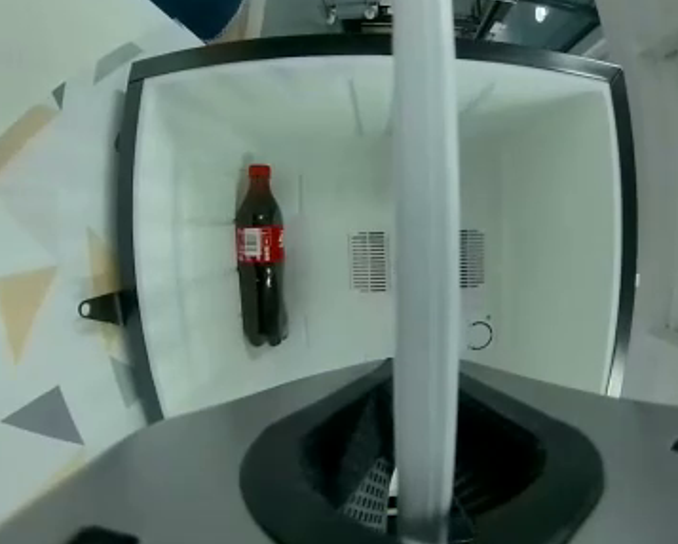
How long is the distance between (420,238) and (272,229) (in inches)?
13.10

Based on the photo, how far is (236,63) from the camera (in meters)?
0.190

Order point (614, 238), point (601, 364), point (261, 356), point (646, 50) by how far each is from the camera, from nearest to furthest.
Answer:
point (614, 238), point (601, 364), point (261, 356), point (646, 50)

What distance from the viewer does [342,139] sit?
0.384m

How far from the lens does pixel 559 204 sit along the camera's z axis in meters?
0.235

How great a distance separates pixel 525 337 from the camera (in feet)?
1.097

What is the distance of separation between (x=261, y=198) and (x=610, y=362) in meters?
0.434

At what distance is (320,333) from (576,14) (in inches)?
219.13

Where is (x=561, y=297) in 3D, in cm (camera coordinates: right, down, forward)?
(23.4, 3.6, 25.0)

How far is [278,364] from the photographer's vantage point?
0.437m

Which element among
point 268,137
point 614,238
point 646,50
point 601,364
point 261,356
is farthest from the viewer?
point 646,50

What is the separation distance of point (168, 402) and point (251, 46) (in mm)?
314

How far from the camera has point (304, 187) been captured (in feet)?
1.327

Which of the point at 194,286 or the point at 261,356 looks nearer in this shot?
the point at 194,286

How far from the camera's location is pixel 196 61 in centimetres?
19.4

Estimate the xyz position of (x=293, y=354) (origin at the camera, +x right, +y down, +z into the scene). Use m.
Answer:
(-0.069, 0.123, 0.437)

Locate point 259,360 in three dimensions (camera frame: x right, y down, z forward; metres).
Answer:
(-0.117, 0.128, 0.426)

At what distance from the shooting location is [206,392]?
317mm

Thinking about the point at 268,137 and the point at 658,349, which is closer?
the point at 268,137

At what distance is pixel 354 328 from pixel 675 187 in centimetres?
205.4

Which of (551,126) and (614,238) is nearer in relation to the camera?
(614,238)

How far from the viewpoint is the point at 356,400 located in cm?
8.5

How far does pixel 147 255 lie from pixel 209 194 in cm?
11.2
